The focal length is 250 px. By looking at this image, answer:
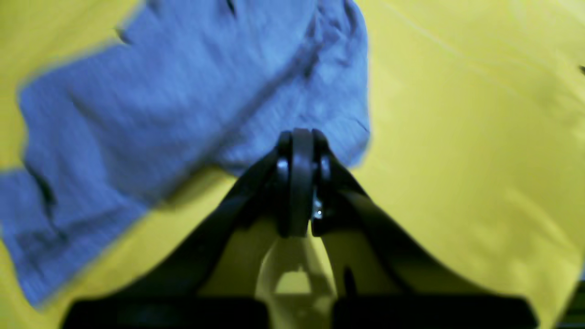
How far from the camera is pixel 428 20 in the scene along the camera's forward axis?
29.3 centimetres

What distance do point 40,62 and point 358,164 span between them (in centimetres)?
31.7

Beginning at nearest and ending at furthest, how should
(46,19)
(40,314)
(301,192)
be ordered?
(301,192) < (40,314) < (46,19)

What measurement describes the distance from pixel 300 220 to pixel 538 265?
217 millimetres

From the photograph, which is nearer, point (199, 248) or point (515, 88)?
point (199, 248)

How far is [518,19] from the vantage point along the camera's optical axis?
307mm

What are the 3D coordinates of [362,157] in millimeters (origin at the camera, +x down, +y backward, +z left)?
(-8, -223, -58)

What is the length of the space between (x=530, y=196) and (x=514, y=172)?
0.076 feet

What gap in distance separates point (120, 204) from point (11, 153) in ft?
0.361

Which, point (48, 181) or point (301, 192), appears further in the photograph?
point (48, 181)

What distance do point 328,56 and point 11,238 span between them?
0.945ft

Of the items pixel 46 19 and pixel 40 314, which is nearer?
pixel 40 314

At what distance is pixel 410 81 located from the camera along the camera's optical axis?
0.256 metres

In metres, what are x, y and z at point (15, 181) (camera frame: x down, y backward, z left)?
(0.011, -0.188, 0.219)

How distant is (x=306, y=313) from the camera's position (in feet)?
0.573

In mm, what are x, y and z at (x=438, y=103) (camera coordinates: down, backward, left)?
(-64, -249, -142)

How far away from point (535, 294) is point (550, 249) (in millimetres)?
42

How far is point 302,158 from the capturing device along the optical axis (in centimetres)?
9.8

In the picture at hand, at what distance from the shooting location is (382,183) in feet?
0.706

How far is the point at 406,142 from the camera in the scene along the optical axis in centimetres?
23.2

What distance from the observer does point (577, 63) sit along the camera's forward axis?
0.286m

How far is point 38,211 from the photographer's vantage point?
7.22 inches

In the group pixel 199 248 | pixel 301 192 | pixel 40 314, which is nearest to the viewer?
pixel 199 248
